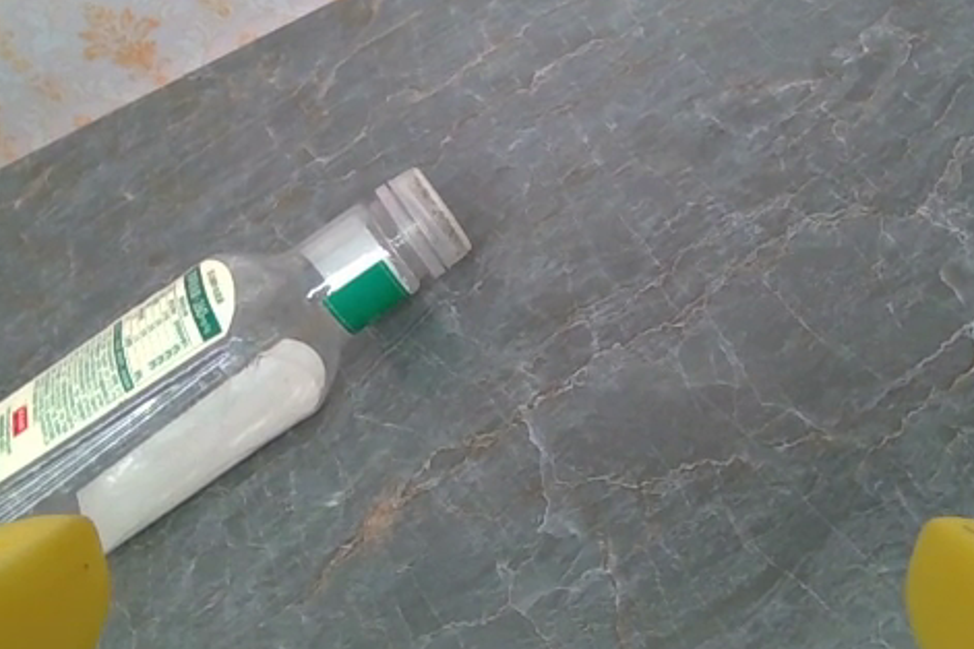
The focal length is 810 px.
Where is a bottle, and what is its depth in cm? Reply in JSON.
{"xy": [214, 366], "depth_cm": 27.4}
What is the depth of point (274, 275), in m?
0.290
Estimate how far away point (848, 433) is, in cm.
22.7
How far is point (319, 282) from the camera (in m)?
0.291
